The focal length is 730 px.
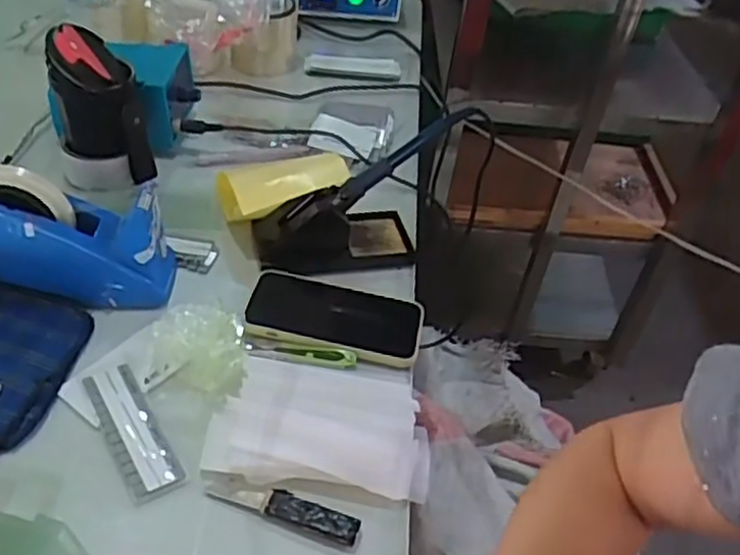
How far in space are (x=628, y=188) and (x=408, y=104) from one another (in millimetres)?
723

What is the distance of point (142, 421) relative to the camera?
22.64 inches

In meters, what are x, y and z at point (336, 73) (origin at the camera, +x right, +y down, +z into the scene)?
(-0.051, -0.306, 1.102)

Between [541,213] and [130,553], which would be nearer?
[130,553]

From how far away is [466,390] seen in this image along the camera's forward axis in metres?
1.23

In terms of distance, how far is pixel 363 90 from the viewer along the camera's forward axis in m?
1.06

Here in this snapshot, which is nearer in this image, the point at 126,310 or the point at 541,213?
the point at 126,310

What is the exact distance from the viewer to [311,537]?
52.5 centimetres

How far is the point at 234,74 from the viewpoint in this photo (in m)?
1.05

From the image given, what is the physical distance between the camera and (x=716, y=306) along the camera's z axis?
1546 mm

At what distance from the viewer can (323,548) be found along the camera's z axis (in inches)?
20.53

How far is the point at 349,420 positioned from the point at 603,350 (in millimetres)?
1288

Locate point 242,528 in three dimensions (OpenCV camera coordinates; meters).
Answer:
(-0.092, 0.182, 0.524)

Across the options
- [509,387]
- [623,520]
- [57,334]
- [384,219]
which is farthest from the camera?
[509,387]

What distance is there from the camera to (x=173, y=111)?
858 mm

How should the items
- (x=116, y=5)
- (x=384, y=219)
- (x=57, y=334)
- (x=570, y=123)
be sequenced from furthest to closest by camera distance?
(x=570, y=123) → (x=116, y=5) → (x=384, y=219) → (x=57, y=334)

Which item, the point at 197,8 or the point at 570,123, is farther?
the point at 570,123

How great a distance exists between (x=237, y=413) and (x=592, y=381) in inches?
55.22

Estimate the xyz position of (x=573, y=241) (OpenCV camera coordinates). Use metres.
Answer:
(0.431, -0.077, 1.587)

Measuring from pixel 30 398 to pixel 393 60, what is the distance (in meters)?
0.77

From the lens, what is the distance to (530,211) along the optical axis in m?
1.55

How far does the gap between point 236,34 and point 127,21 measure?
0.15 meters

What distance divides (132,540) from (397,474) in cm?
19.8
